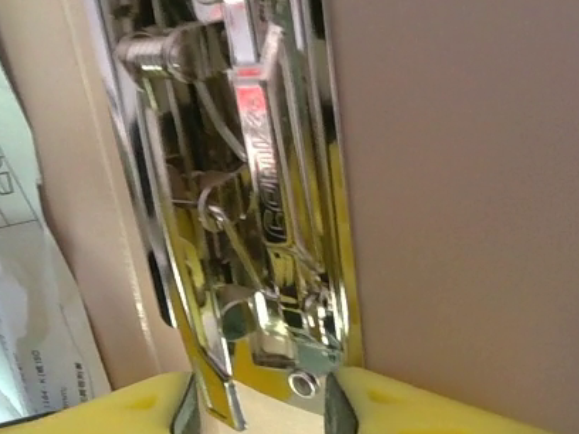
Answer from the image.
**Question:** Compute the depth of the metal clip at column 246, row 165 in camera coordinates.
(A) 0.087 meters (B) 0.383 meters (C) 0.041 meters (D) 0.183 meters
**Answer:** A

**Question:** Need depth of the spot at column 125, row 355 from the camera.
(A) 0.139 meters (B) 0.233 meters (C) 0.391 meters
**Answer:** A

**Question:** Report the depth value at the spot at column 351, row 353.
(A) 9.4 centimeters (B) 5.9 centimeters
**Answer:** A

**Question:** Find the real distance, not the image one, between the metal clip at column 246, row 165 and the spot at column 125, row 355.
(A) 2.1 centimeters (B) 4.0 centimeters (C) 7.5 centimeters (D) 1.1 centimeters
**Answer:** C

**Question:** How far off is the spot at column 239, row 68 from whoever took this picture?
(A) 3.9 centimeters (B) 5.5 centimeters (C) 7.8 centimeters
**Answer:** C

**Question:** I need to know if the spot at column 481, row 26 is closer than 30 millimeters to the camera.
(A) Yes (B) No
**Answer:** B

